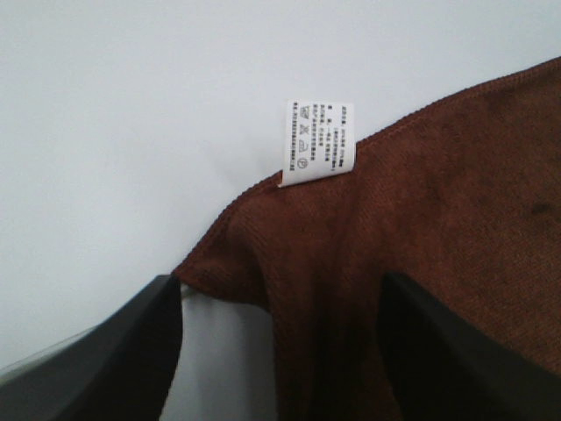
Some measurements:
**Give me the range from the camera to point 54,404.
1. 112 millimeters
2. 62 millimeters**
2.

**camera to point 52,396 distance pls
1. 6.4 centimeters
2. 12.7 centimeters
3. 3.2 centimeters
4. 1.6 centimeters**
1.

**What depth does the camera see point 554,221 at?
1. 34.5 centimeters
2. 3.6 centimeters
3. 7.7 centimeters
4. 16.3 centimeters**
4.

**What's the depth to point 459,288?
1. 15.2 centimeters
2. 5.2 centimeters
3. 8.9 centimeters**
1.

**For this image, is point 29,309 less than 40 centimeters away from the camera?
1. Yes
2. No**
1.

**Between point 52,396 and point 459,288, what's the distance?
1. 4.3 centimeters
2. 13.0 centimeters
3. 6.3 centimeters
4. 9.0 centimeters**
2.

